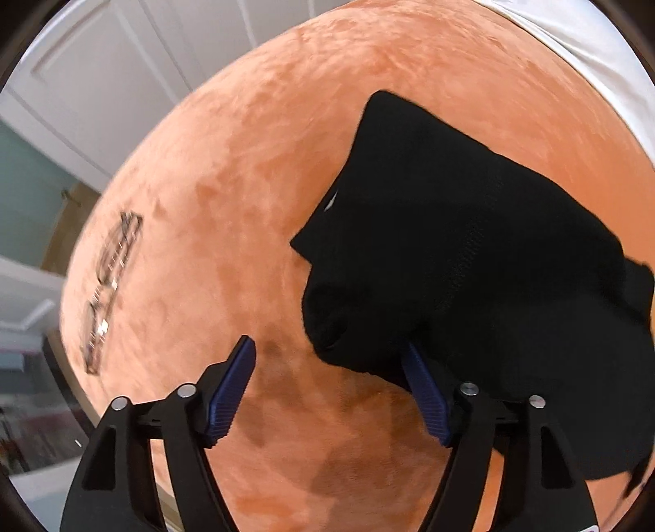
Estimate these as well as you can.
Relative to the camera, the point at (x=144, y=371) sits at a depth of 13.9 centimetres.
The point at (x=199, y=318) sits 14.5 centimetres from the camera.
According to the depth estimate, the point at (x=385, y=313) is 11.3 centimetres from the camera.
